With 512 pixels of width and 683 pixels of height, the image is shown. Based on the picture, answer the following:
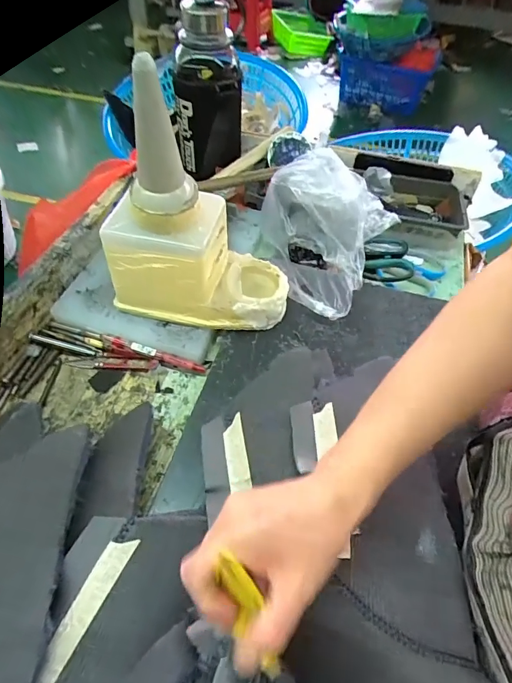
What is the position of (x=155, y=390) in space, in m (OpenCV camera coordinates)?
(-0.121, 0.059, 0.500)

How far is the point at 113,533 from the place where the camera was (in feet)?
1.097

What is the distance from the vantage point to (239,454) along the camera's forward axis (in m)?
0.387

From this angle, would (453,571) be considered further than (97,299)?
No

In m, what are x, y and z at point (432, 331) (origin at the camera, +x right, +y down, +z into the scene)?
(0.131, -0.008, 0.309)

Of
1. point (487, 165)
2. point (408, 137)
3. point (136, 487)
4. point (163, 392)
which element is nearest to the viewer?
point (136, 487)

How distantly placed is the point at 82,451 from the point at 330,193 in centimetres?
40.9

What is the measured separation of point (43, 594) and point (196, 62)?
69.4cm

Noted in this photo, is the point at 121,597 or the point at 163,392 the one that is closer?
the point at 121,597

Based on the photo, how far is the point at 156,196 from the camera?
417 millimetres

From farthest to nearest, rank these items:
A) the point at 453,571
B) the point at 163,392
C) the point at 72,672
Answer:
the point at 163,392, the point at 453,571, the point at 72,672

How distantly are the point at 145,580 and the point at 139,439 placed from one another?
0.139m

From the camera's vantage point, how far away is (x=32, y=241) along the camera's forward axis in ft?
2.491

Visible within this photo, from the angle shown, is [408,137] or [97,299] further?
[408,137]

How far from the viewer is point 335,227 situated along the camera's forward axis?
0.599 metres

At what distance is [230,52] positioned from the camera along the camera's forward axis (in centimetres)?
64.2

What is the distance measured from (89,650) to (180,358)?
29.5 centimetres

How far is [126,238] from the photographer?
0.445 meters

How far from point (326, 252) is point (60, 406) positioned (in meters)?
0.407

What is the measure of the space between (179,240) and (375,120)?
2.592m

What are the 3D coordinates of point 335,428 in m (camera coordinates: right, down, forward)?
(0.074, 0.081, 0.386)

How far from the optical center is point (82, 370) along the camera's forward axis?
20.24 inches

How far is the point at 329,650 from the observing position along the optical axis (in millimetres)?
279
